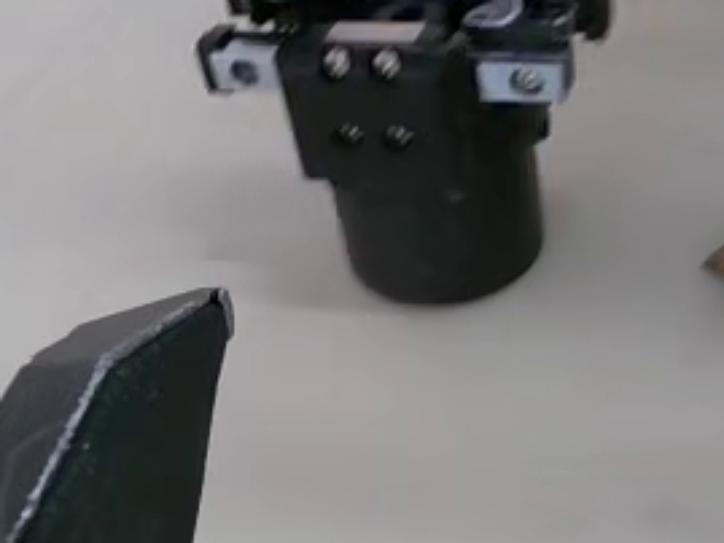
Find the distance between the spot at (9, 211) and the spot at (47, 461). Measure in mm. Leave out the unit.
248
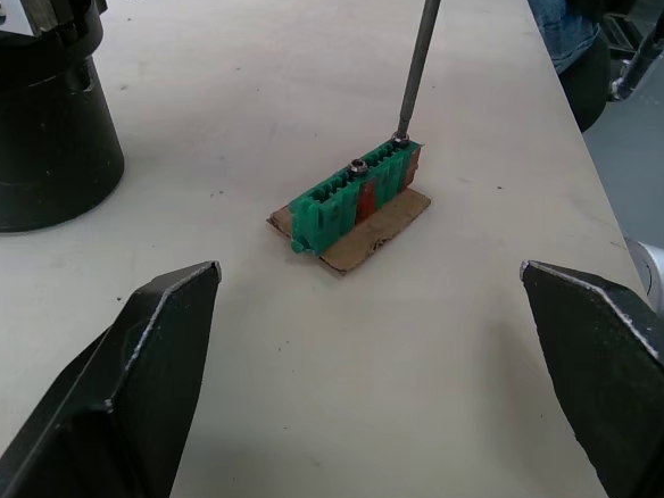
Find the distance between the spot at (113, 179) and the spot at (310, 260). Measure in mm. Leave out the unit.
63
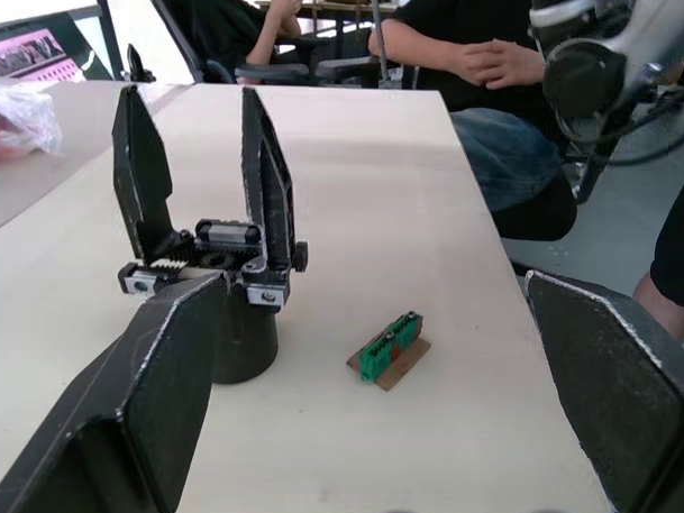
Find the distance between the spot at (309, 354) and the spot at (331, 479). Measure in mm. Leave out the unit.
73
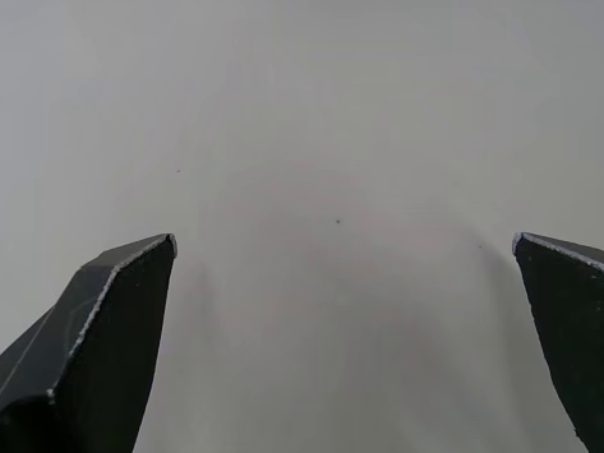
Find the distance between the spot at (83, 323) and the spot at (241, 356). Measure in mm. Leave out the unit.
59
